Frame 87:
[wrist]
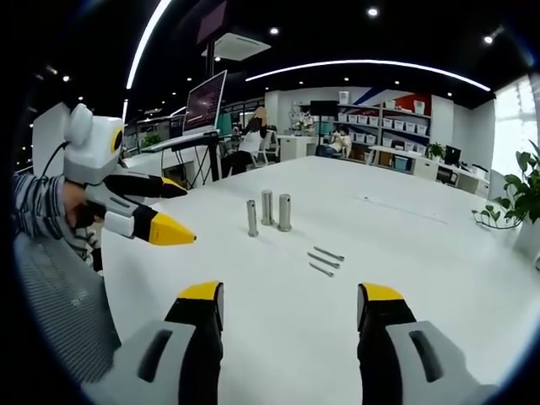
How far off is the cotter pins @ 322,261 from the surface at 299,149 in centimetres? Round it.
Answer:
343 centimetres.
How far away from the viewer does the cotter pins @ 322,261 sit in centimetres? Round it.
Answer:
25 centimetres.
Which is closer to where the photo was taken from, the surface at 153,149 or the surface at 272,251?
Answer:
The surface at 272,251.
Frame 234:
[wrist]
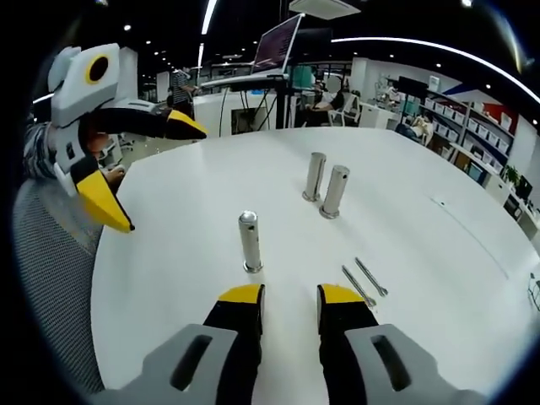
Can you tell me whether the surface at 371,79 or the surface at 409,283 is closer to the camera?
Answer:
The surface at 409,283.
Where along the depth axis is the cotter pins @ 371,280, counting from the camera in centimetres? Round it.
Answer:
15 centimetres.
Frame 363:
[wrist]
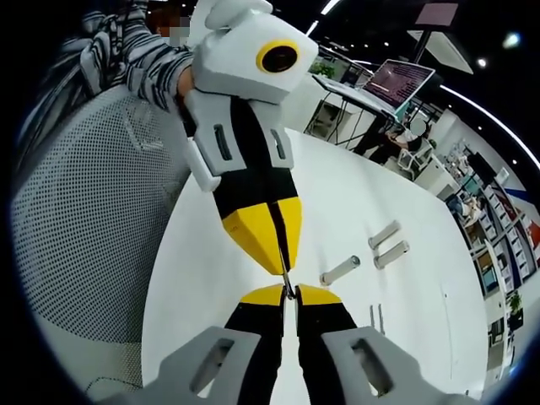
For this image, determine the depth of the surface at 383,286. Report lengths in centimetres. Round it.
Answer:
24 centimetres.
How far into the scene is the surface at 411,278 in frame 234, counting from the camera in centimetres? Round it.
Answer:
15 centimetres.
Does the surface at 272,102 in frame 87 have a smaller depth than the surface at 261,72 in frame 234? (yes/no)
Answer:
No.
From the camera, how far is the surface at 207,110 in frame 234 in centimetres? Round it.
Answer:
152 centimetres.
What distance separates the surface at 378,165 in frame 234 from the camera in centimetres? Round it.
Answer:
37 centimetres.
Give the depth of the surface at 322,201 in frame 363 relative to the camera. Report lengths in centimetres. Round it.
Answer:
32 centimetres.
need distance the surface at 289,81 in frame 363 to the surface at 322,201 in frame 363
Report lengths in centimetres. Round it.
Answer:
24 centimetres.
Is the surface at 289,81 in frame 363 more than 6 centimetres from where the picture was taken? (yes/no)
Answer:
Yes.
